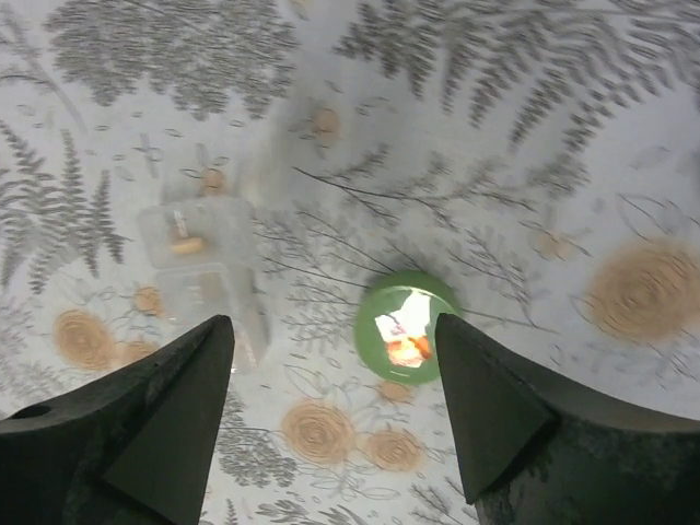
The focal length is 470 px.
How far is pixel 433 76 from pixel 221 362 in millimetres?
137

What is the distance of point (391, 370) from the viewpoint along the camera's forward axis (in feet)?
0.710

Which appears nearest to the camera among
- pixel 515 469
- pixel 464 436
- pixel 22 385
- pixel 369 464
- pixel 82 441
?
pixel 82 441

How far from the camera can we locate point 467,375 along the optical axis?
0.117 meters

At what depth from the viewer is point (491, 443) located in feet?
0.329

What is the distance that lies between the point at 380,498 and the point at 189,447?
0.613 ft

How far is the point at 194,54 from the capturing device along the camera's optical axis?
207mm

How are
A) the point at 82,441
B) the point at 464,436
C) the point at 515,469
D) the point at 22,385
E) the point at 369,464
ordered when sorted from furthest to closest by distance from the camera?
the point at 22,385
the point at 369,464
the point at 464,436
the point at 515,469
the point at 82,441

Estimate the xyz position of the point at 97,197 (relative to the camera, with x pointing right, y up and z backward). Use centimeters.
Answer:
(-13.0, 3.4, -23.9)

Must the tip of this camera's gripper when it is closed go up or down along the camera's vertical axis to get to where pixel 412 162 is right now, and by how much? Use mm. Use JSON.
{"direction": "up", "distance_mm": 63}

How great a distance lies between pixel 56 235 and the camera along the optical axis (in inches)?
9.90

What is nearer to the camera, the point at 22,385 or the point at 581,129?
the point at 581,129

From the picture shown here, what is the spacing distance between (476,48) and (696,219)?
0.110 metres

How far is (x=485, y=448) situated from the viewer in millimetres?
105

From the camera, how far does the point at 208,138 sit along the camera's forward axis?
218 millimetres

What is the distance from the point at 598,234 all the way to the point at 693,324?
5.7cm

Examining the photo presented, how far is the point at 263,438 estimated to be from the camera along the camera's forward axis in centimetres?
26.7

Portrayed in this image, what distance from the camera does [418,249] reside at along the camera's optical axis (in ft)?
0.705

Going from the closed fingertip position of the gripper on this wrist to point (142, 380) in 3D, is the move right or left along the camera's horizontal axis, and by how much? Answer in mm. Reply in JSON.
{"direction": "left", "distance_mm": 36}

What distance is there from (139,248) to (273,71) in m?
0.115

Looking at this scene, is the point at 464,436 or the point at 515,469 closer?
the point at 515,469

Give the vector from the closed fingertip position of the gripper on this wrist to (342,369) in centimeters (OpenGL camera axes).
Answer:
(0.2, -3.5, -9.3)

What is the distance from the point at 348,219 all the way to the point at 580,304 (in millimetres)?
108

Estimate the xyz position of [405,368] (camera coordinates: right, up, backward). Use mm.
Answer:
(25, -48, -214)

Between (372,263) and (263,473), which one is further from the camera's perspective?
(263,473)

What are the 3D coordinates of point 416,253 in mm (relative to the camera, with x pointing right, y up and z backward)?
(30, 4, -216)

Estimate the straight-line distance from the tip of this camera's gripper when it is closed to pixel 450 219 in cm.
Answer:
8.6
